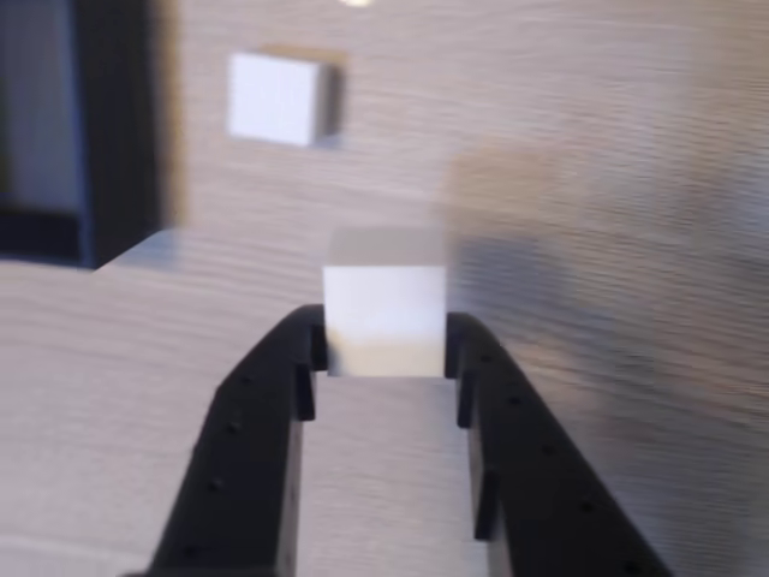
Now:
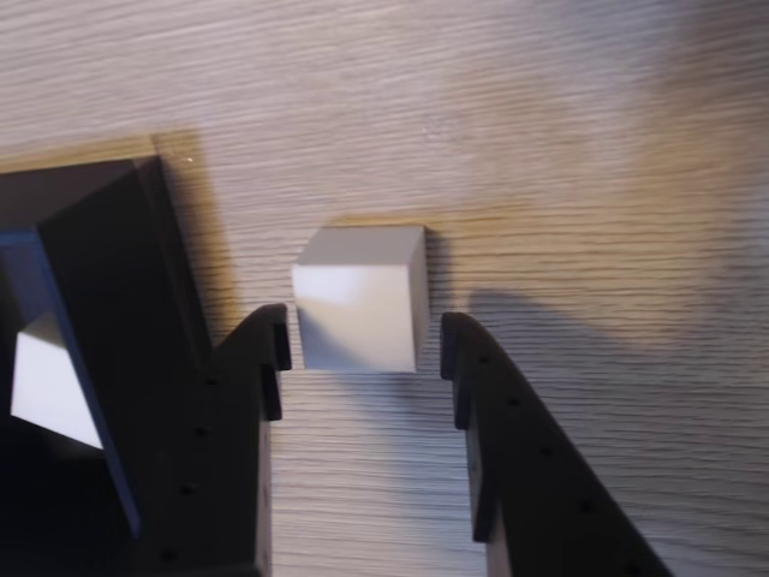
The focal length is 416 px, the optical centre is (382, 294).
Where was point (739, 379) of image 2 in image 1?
[555, 362]
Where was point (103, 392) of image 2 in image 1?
moved
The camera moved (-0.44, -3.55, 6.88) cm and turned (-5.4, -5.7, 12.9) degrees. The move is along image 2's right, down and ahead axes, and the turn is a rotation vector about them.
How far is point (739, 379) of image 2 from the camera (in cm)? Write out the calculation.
In image 1: (555, 362)
Lens distortion: small
Without the rotation = (555, 362) rotated by (5.4, 5.7, -12.9) degrees = (611, 278)
Parallax in x = 611 - 739 = -128 px
Pixels from centre = 611 - 382 = 229 px
Depth = (focal length * move right - pixels from centre * move ahead) / parallax = (416 * (-0.44) - 229 * 6.88) / (-128) = (-183.04 - 1575.52) / (-128) = -1758.56 / (-128) = 13.7 cm
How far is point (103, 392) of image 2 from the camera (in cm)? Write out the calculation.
In image 1: it moved, so can't triangulate
Depth: about 14.3 cm
